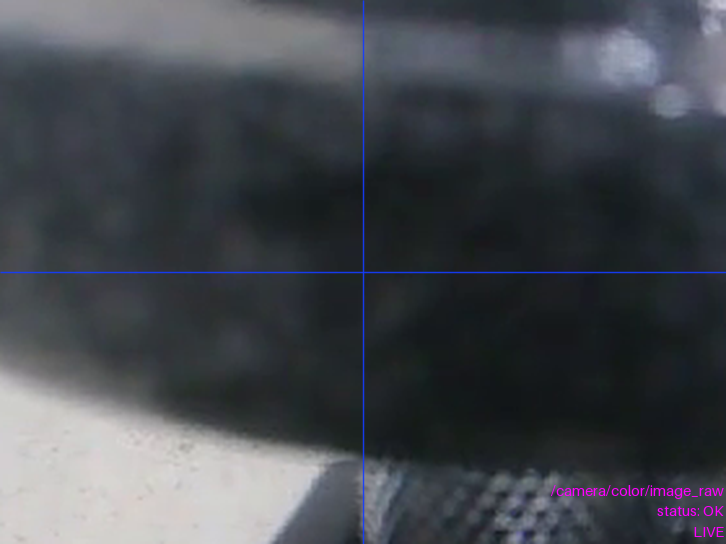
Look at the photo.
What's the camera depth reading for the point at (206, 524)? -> about 26.9 centimetres
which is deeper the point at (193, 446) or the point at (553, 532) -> the point at (193, 446)
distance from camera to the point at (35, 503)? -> about 29.0 centimetres
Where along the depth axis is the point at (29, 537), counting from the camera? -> about 28.7 centimetres
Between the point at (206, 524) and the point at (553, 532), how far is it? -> about 18.8 centimetres
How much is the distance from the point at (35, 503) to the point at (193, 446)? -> about 4.0 centimetres
